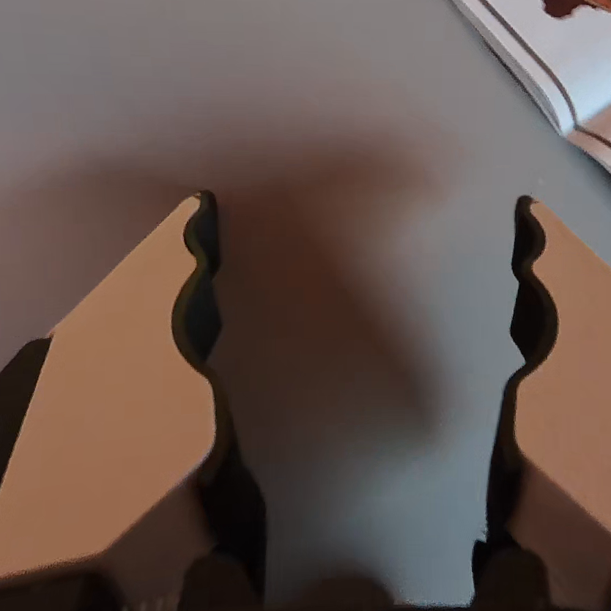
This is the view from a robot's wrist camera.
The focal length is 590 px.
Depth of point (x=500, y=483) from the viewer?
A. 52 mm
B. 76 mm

B

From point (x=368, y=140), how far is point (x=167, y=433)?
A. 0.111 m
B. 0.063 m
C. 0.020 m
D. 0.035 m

A

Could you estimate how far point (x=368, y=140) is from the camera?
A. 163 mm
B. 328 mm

A

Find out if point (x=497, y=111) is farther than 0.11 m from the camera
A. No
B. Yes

B

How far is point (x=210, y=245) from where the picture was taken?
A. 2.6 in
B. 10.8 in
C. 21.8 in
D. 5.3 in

D

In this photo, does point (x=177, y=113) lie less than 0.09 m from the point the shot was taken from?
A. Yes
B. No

B

